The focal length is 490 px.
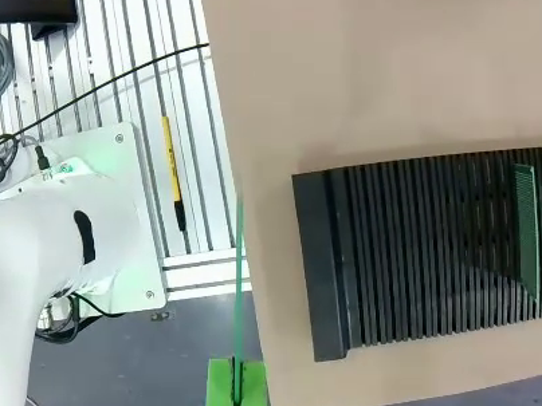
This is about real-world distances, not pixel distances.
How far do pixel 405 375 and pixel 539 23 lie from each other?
0.412m

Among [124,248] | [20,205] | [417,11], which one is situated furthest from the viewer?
[124,248]

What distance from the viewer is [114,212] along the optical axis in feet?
1.840

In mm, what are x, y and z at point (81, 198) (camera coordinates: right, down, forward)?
(-208, -7, 501)

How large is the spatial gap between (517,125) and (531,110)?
0.026 meters

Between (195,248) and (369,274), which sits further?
(195,248)

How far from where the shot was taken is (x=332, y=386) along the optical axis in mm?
485

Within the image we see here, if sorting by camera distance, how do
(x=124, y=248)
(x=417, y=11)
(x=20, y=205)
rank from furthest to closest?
(x=124, y=248)
(x=417, y=11)
(x=20, y=205)

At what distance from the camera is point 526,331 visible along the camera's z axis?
1.543ft

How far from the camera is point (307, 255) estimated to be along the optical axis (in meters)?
0.428

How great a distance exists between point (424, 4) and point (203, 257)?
0.407m

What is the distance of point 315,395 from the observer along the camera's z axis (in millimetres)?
486

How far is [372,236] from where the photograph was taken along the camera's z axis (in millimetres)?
449

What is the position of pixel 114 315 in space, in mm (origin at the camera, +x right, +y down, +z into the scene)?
(-215, 154, 626)

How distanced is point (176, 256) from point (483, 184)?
388 millimetres

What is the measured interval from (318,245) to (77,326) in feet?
1.171

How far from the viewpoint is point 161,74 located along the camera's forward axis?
0.600m

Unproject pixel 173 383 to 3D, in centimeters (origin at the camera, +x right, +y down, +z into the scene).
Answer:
(-30.6, 57.5, 143.3)

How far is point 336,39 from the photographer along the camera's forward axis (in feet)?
1.493

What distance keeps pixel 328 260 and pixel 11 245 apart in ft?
0.903

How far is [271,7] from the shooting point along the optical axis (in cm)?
45.4

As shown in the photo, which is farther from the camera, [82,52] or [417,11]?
[82,52]

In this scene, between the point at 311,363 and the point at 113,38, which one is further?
the point at 113,38
